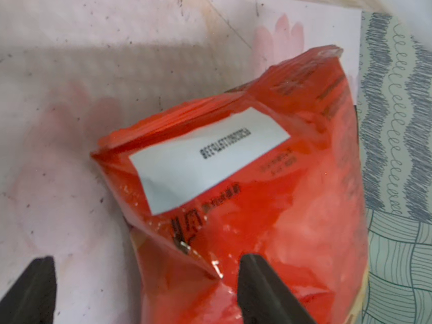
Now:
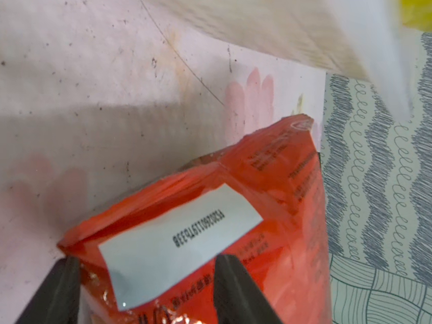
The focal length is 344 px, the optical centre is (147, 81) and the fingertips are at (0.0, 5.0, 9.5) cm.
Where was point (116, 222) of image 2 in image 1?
[144, 135]
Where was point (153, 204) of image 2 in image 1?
[180, 122]
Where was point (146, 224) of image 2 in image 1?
[174, 139]
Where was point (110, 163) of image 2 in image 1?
[142, 95]
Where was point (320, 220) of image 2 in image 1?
[352, 148]
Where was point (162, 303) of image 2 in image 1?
[193, 208]
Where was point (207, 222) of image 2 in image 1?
[233, 138]
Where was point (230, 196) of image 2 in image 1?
[257, 117]
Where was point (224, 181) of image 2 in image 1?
[250, 105]
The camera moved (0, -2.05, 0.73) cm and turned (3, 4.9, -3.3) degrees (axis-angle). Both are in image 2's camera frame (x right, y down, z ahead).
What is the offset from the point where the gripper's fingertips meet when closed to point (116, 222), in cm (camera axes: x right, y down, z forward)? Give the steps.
Match in image 1: (144, 135)
Lens distortion: small, but non-square pixels can throw off triangulation
Depth ≈ 12.0 cm
Right of the camera ≈ -1.1 cm
Down from the camera ≈ 4.6 cm
Offset = (right, down, depth) - fingertips = (-1.1, 4.6, 12.0) - (0.0, 5.0, 9.5) = (-1.1, -0.4, 2.5) cm
Would closing now pinch that exact spot? no
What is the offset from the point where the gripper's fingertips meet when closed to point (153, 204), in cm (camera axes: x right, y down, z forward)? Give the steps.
Match in image 1: (180, 122)
Lens distortion: small, but non-square pixels can throw off triangulation
Depth ≈ 12.7 cm
Right of the camera ≈ 0.2 cm
Down from the camera ≈ 4.2 cm
Offset = (right, down, depth) - fingertips = (0.2, 4.2, 12.7) - (0.0, 5.0, 9.5) = (0.2, -0.8, 3.2) cm
Would closing now pinch that exact spot? no
